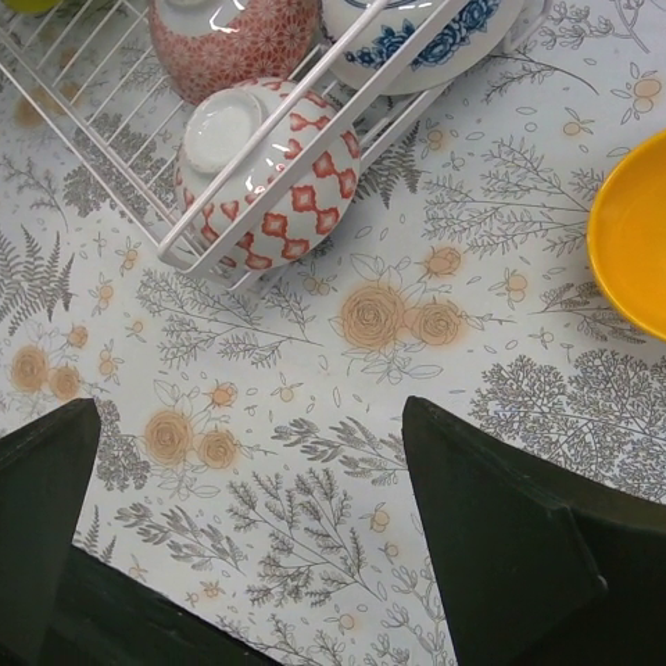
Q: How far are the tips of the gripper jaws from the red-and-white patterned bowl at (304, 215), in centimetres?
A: 17.0 cm away.
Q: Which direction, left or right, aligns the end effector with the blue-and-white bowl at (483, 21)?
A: Easy: right.
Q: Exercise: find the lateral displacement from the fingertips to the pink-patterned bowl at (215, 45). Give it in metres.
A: About 0.023 m to the left, I think.
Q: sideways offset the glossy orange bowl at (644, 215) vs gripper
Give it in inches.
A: 8.2 in to the right.
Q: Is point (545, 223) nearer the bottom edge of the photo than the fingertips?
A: No.
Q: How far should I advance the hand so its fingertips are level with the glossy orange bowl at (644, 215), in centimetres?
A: Approximately 15.3 cm.
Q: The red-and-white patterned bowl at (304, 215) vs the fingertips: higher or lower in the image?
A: In the image, the red-and-white patterned bowl at (304, 215) appears higher than the fingertips.
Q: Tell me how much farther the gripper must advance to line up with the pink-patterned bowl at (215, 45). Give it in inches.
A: Roughly 10.2 in.
